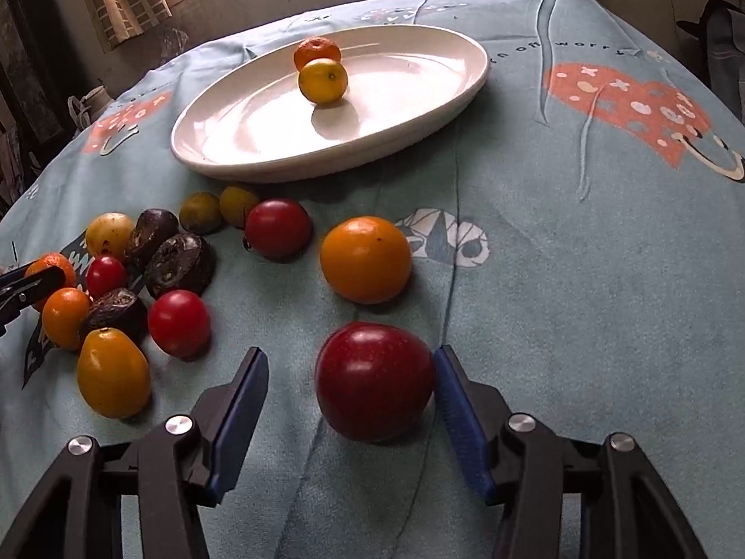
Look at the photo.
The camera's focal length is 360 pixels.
1. How far does the red fruit at (374, 373) lie from the point of view of this shot? Use a full sentence.
Along the camera's viewing axis, the red fruit at (374, 373) is 9.6 cm out.
2. How far should the jaws open to grab the red fruit at (374, 373)? Use a full sentence.
The width of the red fruit at (374, 373) is 3.5 cm.
3. In three-dimensional space, how far apart are the white plate at (250, 128) and the red fruit at (374, 373)? Use a full sentence.
The straight-line distance between the white plate at (250, 128) and the red fruit at (374, 373) is 24.8 cm.
